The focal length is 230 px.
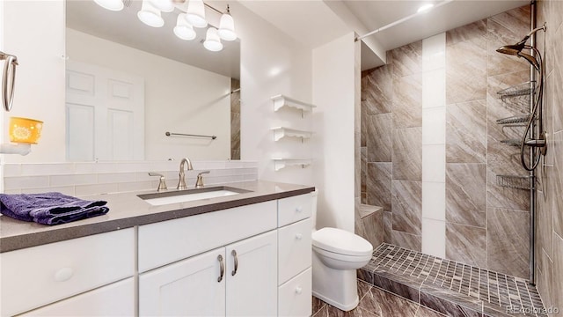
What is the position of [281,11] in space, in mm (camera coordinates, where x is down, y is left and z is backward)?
(-1184, 4, -1817)

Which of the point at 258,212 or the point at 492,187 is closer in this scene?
the point at 258,212

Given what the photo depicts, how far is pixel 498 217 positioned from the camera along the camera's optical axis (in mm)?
2041

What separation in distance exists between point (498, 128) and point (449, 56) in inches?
33.5

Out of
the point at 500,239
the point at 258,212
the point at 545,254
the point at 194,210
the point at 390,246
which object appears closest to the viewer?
the point at 194,210

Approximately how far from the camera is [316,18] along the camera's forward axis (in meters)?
1.90

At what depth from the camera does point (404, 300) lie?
1.76 meters

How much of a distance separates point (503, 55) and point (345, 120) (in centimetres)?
151

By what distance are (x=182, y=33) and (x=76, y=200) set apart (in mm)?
1118

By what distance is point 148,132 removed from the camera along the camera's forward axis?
1308 millimetres

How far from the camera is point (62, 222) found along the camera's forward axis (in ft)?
2.03

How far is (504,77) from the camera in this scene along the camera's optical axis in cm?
203

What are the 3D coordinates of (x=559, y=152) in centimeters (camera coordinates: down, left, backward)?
(-3, -157, -128)

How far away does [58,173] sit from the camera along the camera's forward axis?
3.36ft

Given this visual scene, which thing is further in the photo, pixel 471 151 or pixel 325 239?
pixel 471 151

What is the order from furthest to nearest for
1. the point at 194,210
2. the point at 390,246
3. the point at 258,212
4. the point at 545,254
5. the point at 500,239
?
the point at 390,246
the point at 500,239
the point at 545,254
the point at 258,212
the point at 194,210

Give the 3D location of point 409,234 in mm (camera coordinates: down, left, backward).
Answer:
(857, -1441, -2547)

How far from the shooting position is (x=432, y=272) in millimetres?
2033

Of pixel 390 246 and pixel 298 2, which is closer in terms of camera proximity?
pixel 298 2

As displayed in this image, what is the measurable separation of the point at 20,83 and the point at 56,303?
3.05 ft

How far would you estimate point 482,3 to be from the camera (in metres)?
1.93

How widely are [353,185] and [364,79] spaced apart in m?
1.57

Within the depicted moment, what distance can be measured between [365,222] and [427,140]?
3.68 feet
